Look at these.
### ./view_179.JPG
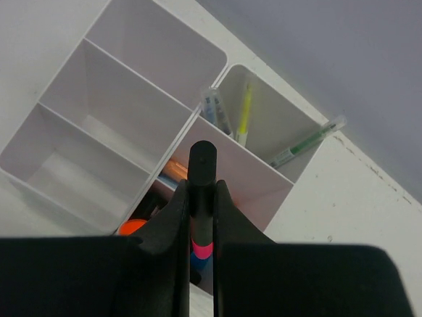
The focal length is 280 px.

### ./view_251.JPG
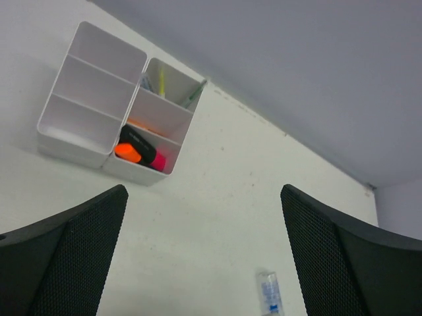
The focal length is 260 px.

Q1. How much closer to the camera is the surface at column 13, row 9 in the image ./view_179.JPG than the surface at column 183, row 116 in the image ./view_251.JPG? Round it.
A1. 11 centimetres

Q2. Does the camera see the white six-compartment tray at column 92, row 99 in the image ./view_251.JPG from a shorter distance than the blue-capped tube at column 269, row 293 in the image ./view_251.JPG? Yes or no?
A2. yes

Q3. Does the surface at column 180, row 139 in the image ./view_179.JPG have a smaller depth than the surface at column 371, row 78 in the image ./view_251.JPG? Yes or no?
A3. yes

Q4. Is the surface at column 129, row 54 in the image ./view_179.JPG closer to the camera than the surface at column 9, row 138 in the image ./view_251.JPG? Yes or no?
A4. yes

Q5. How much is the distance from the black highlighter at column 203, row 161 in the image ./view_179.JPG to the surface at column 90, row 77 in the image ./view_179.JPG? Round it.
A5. 17 centimetres

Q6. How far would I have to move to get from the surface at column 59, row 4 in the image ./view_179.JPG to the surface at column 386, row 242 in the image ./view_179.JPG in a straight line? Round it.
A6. 52 centimetres

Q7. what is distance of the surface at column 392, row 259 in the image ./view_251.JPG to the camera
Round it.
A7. 6 centimetres

